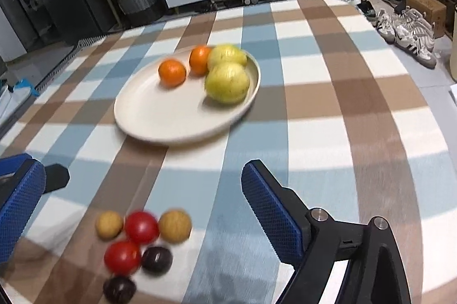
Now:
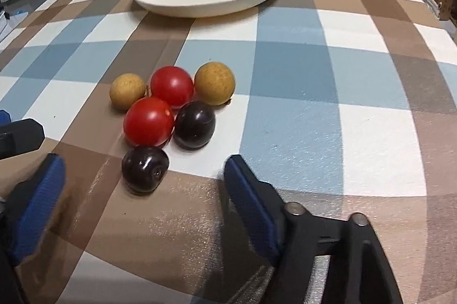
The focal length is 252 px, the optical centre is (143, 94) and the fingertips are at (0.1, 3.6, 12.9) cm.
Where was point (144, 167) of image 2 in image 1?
[118, 292]
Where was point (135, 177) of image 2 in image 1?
[112, 297]
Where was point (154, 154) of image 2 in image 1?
[125, 282]
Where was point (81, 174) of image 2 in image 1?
[77, 282]
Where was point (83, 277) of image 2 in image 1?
out of view
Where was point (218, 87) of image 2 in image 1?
[176, 233]
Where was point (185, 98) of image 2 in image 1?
[150, 239]
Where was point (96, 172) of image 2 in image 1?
[87, 284]
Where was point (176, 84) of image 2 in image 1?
[143, 229]
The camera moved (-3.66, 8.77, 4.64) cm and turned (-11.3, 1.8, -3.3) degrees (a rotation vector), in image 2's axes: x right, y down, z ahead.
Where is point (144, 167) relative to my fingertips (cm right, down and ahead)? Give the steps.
In image 1: (118, 292)
Lens distortion: too large to triangulate
Estimated depth ≈ 14.7 cm
Right of the camera = (x − centre x) × depth / focal length = (144 − 143) × 14.7 / 252 = 0.1 cm
Down from the camera = (y − centre y) × depth / focal length = (167 − 94) × 14.7 / 252 = 4.3 cm
From the fingertips = (right, down, depth) − fingertips = (0.1, 4.3, 14.7) − (0.1, 3.6, 12.9) = (0.0, 0.7, 1.8) cm
Between the fingers? no
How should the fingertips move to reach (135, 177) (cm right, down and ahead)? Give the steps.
In image 1: (112, 297)
Lens distortion: too large to triangulate
Estimated depth ≈ 14.6 cm
Right of the camera ≈ -0.5 cm
Down from the camera ≈ 5.0 cm
From the fingertips = (right, down, depth) − fingertips = (-0.5, 5.0, 14.6) − (0.1, 3.6, 12.9) = (-0.6, 1.4, 1.7) cm
Between the fingers? maybe
